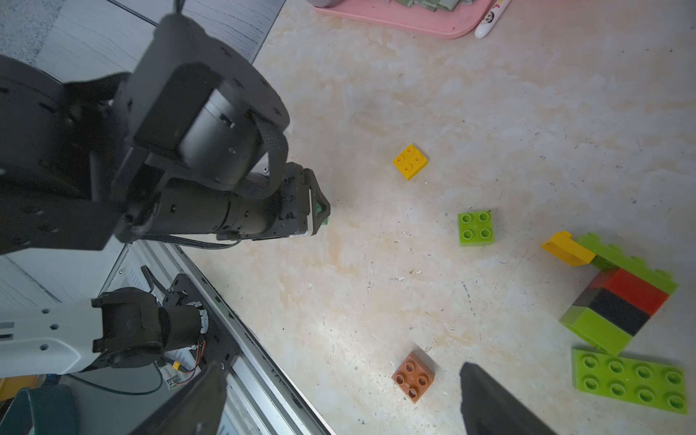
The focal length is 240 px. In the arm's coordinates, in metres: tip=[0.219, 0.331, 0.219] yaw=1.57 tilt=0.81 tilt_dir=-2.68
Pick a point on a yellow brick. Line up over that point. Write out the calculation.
Yellow brick: pixel (411, 160)
Going straight down, the gripper lands at: (422, 321)
Error right in the image ≈ 0.002 m
Error up in the image ≈ 0.179 m
Image right, in the arm's axes = (cos(yaw), sin(yaw)) = (cos(1.57), sin(1.57)) = (0.001, 1.000)
Image up, in the arm's axes = (-sin(yaw), cos(yaw)) = (-1.000, 0.001)
Move = error right * image right + error up * image up = 0.002 * (0.001, 1.000) + 0.179 * (-1.000, 0.001) = (-0.179, 0.002) m
Target = tip + move = (0.219, 0.331) + (-0.179, 0.002) = (0.040, 0.333) m
Distance to move = sqrt((-0.179)^2 + 0.002^2) = 0.179 m
Lined up before the move (within 0.02 m)? 0.179 >= 0.02, so no
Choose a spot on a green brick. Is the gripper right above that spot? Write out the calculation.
Green brick: pixel (477, 234)
Going straight down, the gripper lands at: (422, 321)
Error right in the image ≈ 0.064 m
Error up in the image ≈ 0.084 m
Image right, in the arm's axes = (cos(yaw), sin(yaw)) = (cos(1.57), sin(1.57)) = (0.001, 1.000)
Image up, in the arm's axes = (-sin(yaw), cos(yaw)) = (-1.000, 0.001)
Move = error right * image right + error up * image up = 0.064 * (0.001, 1.000) + 0.084 * (-1.000, 0.001) = (-0.084, 0.064) m
Target = tip + move = (0.219, 0.331) + (-0.084, 0.064) = (0.135, 0.395) m
Distance to move = sqrt((-0.084)^2 + 0.064^2) = 0.106 m
Lined up (within 0.02 m)? 0.106 >= 0.02, so no
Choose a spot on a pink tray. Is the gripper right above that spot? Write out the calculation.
Pink tray: pixel (440, 23)
Going straight down, the gripper lands at: (422, 321)
Error right in the image ≈ 0.051 m
Error up in the image ≈ 0.358 m
Image right, in the arm's axes = (cos(yaw), sin(yaw)) = (cos(1.57), sin(1.57)) = (0.001, 1.000)
Image up, in the arm's axes = (-sin(yaw), cos(yaw)) = (-1.000, 0.001)
Move = error right * image right + error up * image up = 0.051 * (0.001, 1.000) + 0.358 * (-1.000, 0.001) = (-0.358, 0.051) m
Target = tip + move = (0.219, 0.331) + (-0.358, 0.051) = (-0.139, 0.382) m
Distance to move = sqrt((-0.358)^2 + 0.051^2) = 0.362 m
Lined up (within 0.02 m)? 0.362 >= 0.02, so no
